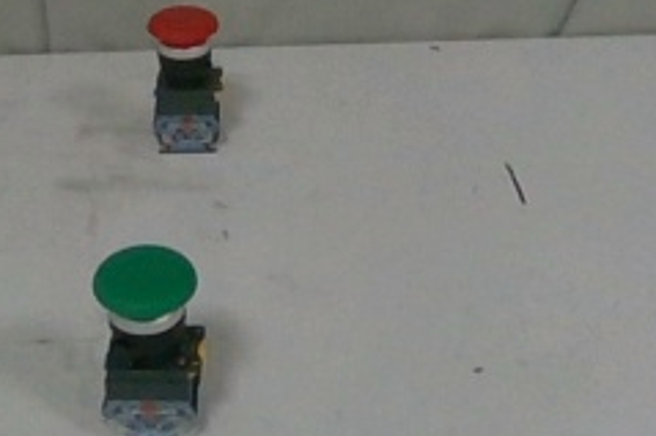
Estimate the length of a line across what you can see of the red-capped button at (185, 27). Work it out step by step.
Physical span ≈ 3.6 cm
Opposite edges: (149, 27), (218, 27)
Apparent span = 218 - 149 = 69 px
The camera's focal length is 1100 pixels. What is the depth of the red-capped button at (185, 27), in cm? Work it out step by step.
Distance = focal length × physical span / apparent span = 1100 × 3.6 / 69 = 57.4 cm
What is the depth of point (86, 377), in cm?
46.5
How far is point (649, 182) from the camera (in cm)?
57.6
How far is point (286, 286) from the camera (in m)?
0.511
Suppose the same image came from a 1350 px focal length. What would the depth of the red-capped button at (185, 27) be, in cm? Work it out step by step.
Distance = focal length × physical span / apparent span = 1350 × 3.6 / 69 = 70.4 cm
